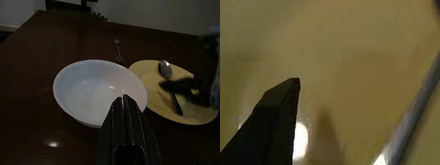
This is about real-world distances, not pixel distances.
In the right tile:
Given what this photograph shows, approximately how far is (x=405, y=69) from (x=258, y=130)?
0.072 metres

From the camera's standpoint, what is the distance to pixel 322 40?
14.4cm

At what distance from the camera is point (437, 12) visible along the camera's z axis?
0.460 ft

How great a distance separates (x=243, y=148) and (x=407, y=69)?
0.078m

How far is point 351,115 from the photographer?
0.426 feet

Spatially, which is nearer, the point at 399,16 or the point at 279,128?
the point at 279,128

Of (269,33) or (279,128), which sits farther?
(269,33)

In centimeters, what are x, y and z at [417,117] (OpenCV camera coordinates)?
(3.2, 1.3, 12.5)

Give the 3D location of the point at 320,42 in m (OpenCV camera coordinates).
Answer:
(-0.004, -0.017, 0.144)

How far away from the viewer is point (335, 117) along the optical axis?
130 millimetres

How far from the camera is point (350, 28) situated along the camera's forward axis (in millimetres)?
145

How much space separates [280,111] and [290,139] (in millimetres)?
14

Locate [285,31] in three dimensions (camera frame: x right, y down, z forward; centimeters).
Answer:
(-2.0, -2.3, 14.7)

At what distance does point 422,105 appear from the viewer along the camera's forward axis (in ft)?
0.416

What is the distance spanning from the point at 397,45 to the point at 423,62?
0.013m

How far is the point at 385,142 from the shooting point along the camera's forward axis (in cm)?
12.3

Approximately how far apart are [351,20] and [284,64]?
3.5cm

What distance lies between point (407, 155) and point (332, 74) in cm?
4.3

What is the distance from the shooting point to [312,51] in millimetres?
142

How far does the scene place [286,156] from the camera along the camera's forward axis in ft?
0.303

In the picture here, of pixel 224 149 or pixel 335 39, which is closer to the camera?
pixel 224 149
